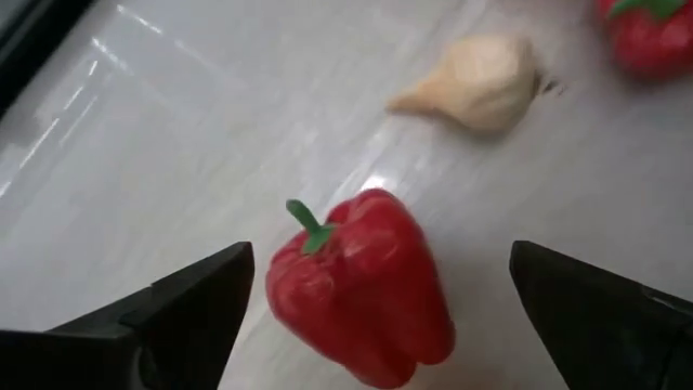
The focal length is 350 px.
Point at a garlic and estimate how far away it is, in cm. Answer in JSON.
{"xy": [475, 80], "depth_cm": 15.4}
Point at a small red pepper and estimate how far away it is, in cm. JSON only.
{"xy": [363, 287], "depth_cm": 11.7}
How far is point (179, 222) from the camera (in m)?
0.211
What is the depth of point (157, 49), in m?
0.226
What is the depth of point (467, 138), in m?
0.189
